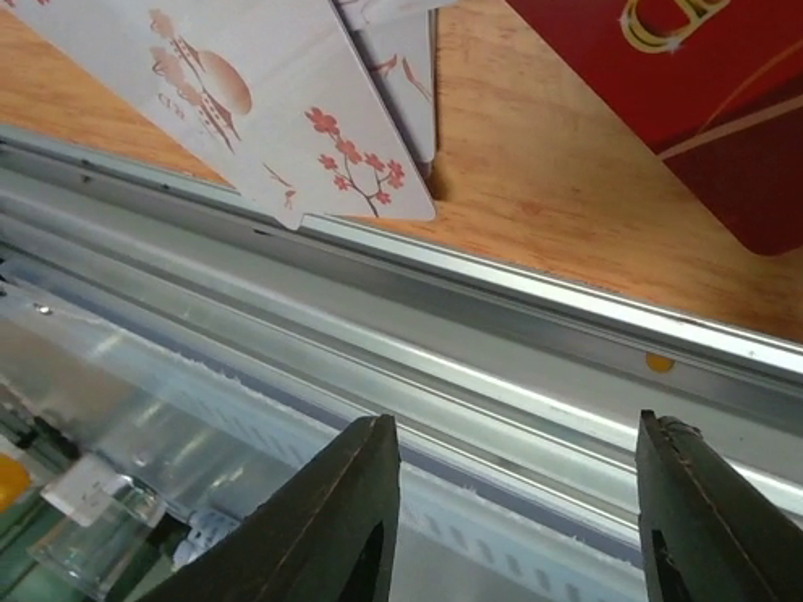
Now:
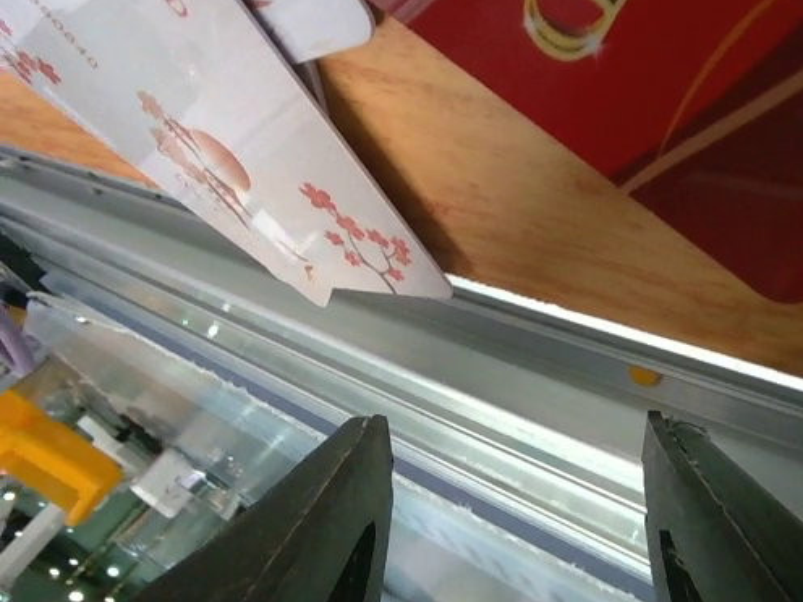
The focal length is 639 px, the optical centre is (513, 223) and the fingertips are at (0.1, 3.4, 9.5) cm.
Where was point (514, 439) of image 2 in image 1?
[528, 414]
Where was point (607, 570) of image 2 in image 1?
[607, 543]
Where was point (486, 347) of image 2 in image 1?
[496, 327]
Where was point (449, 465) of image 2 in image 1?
[456, 449]
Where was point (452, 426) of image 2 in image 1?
[460, 403]
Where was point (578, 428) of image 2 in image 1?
[596, 404]
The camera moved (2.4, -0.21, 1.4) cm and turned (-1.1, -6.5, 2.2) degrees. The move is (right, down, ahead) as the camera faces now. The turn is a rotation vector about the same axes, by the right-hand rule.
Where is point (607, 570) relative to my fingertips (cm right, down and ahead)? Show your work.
In image 1: (607, 543)
Lens distortion: small
Corrected for the turn = (607, 543) rotated by (1.1, 6.5, -2.2) degrees = (694, 530)
Shift in x = 694 − 607 = 87 px
Pixels from centre = 694 − 513 = 181 px
Depth = (focal length × move right − pixels from centre × move ahead) / shift = (639 × 2.4 − 181 × 1.4) / 87 = (1533.6 − 253.4) / 87 = 1280.2 / 87 = 14.7 cm
Right of the camera = (x − centre x) × depth / focal length = (607 − 513) × 14.7 / 639 = 2.2 cm
Down from the camera = (y − centre y) × depth / focal length = (570 − 223) × 14.7 / 639 = 8.0 cm
From the fingertips = (right, down, depth) − fingertips = (2.2, 8.0, 14.7) − (0.1, 3.4, 9.5) = (2.1, 4.6, 5.2) cm
Would the fingertips close on that exact spot? no
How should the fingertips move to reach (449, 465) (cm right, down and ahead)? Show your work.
In image 1: (456, 449)
Lens distortion: small
Corrected for the turn = (456, 449) rotated by (1.1, 6.5, -2.2) degrees = (537, 435)
Shift in x = 537 − 449 = 88 px
Pixels from centre = 537 − 513 = 24 px
Depth = (focal length × move right − pixels from centre × move ahead) / shift = (639 × 2.4 − 24 × 1.4) / 88 = (1533.6 − 33.6) / 88 = 1500 / 88 = 17.0 cm
Right of the camera = (x − centre x) × depth / focal length = (449 − 513) × 17.0 / 639 = -1.7 cm
Down from the camera = (y − centre y) × depth / focal length = (465 − 223) × 17.0 / 639 = 6.4 cm
From the fingertips = (right, down, depth) − fingertips = (-1.7, 6.4, 17.0) − (0.1, 3.4, 9.5) = (-1.8, 3.0, 7.5) cm
Would the fingertips close on that exact spot? no
